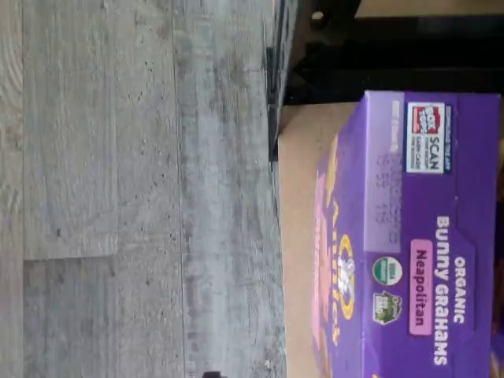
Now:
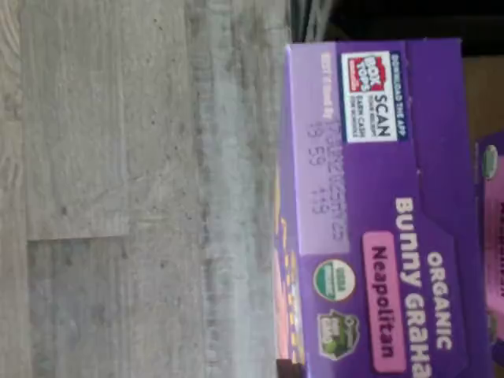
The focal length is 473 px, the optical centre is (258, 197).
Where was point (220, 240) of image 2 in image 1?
[201, 259]
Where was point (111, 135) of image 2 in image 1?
[103, 164]
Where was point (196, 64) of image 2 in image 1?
[182, 101]
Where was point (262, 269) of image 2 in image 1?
[239, 286]
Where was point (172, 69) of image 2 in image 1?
[160, 106]
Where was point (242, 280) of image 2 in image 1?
[221, 296]
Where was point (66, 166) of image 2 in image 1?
[62, 191]
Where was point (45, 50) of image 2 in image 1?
[45, 87]
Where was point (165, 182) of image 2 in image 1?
[152, 206]
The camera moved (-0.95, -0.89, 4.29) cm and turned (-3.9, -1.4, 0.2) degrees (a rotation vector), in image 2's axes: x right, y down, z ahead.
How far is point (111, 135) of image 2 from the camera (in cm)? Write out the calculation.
Match in image 1: (103, 164)
Lens distortion: small
Corrected for the turn = (103, 164) rotated by (3.9, 1.4, -0.2) degrees = (114, 132)
Parallax in x = 114 - 111 = 3 px, too small to triangulate
Depth: about 39.9 cm
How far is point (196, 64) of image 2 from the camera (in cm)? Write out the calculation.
Match in image 1: (182, 101)
Lens distortion: small
Corrected for the turn = (182, 101) rotated by (3.9, 1.4, -0.2) degrees = (192, 68)
Parallax in x = 192 - 196 = -4 px, too small to triangulate
Depth: about 40.1 cm
